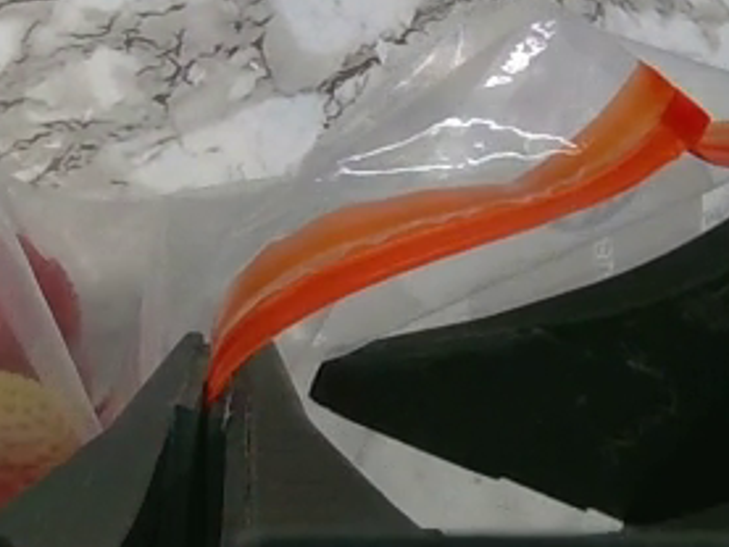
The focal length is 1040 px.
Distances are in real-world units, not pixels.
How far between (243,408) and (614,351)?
0.374ft

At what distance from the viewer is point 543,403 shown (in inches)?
8.44

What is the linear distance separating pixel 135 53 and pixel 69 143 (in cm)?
3.6

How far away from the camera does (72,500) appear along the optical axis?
8.4 cm

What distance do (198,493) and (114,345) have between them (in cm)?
19.3

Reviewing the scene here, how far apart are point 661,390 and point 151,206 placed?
14.7cm

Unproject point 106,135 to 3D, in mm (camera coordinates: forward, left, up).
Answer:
(281, 72, 38)

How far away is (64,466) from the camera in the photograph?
0.304ft

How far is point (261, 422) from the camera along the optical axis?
0.105m

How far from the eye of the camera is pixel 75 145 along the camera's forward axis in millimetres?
274

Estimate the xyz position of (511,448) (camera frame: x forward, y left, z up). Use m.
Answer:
(0.223, -0.031, -0.037)

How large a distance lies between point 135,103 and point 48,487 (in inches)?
8.46

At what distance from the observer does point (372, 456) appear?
1.080 feet

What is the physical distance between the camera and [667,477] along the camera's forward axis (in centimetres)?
22.5

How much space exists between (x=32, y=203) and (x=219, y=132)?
0.065 meters

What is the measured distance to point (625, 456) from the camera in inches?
8.79

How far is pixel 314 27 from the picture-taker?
336 millimetres

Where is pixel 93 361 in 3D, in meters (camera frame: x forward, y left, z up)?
(0.269, 0.072, -0.023)
